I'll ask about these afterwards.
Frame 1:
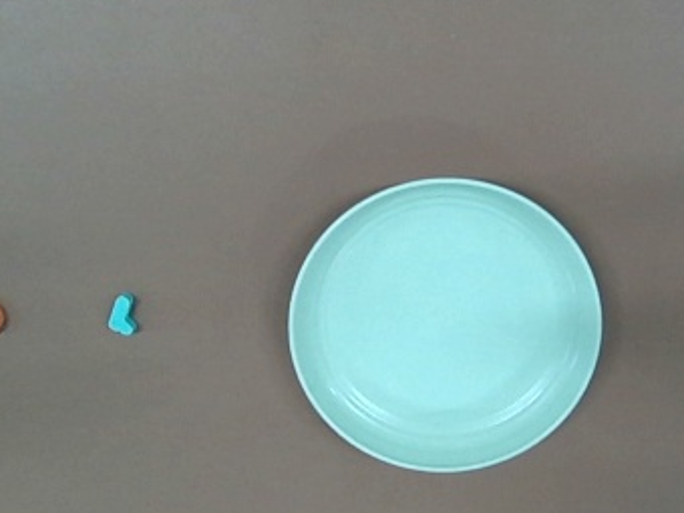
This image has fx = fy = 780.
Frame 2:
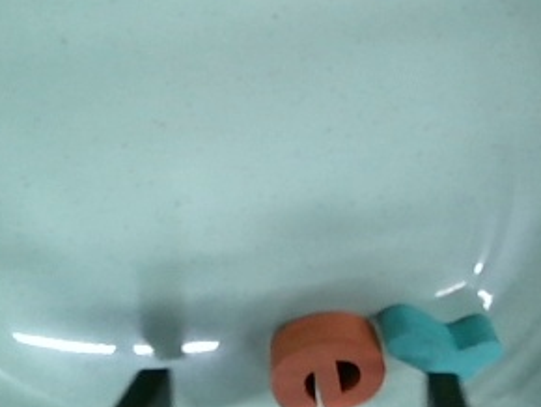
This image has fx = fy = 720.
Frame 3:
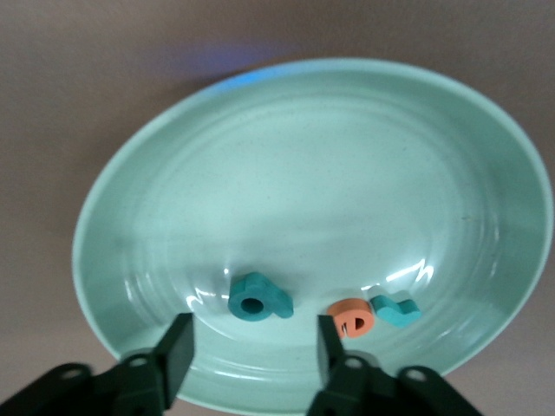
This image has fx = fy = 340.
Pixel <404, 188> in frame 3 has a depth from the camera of 15 cm.
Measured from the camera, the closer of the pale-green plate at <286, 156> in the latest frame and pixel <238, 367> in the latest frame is the pale-green plate at <286, 156> in the latest frame.
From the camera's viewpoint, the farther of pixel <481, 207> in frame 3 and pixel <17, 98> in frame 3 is pixel <481, 207> in frame 3.
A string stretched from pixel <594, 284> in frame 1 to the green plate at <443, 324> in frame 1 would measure 10 cm.
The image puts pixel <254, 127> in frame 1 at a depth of 49 cm.
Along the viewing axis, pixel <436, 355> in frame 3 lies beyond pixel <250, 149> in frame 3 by 6 cm.
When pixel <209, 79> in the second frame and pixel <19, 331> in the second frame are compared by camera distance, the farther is pixel <19, 331> in the second frame.
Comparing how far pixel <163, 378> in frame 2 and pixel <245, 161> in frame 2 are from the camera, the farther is pixel <163, 378> in frame 2.
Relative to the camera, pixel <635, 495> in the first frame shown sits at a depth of 53 cm.
